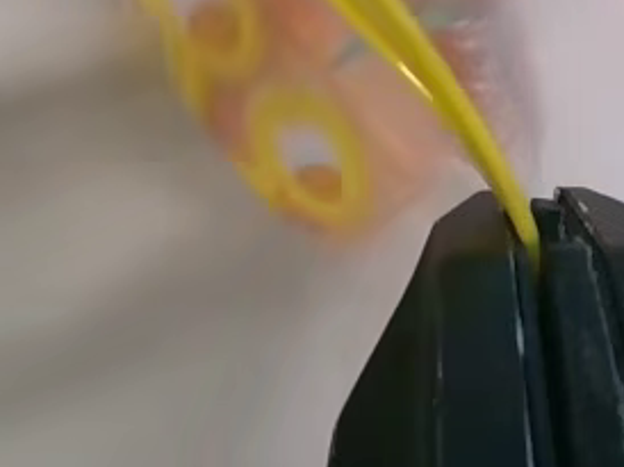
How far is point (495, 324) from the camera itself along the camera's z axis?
6.8 centimetres

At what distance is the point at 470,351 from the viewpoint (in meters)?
0.066

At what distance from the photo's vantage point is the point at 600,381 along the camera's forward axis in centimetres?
6.3

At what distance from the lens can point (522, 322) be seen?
6.9cm
